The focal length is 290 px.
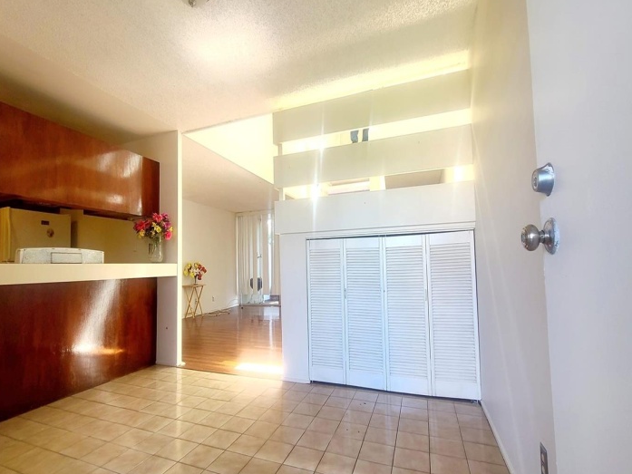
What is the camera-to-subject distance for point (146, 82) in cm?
254

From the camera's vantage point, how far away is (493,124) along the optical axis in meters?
1.81

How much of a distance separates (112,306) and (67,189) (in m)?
1.28

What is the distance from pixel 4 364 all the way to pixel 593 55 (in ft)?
12.0

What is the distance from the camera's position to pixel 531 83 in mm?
1142

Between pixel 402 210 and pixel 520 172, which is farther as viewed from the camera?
pixel 402 210

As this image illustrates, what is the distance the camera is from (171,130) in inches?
137

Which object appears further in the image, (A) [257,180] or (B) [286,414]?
(A) [257,180]

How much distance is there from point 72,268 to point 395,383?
309 centimetres

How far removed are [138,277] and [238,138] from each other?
101 inches

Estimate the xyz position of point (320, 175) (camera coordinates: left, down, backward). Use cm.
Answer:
(-3, -64, -303)

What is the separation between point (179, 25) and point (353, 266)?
237 centimetres

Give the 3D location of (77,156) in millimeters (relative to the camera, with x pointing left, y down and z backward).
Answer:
(2328, -781, -2645)

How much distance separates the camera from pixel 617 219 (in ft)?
2.05

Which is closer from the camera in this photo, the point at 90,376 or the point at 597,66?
the point at 597,66

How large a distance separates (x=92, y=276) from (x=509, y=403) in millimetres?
3352

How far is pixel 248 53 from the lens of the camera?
231 centimetres

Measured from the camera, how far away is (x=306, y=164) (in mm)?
3090

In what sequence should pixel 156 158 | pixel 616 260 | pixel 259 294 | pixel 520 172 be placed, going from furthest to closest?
pixel 259 294
pixel 156 158
pixel 520 172
pixel 616 260

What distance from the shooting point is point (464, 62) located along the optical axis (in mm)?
2629

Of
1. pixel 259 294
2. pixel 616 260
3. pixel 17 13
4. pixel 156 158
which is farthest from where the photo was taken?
pixel 259 294

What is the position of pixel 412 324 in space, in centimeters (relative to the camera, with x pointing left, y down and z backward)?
(-84, 78, -263)

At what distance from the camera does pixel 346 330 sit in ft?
9.22
